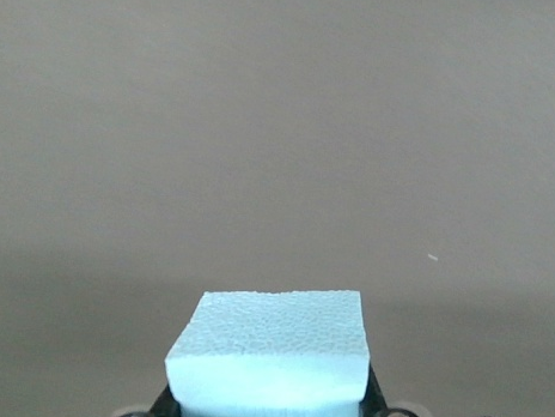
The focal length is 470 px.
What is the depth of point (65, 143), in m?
0.384
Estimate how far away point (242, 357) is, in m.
0.125
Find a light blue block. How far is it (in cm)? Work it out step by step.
Pixel: (268, 368)
Edges: (177, 399), (360, 399)
Size in pixels = 360 - 177 = 183 px
Physical size: about 5.1 cm
Depth = focal length * physical size / size in pixels = 470 * 5.1 / 183 = 13.1 cm
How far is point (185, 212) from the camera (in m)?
0.392
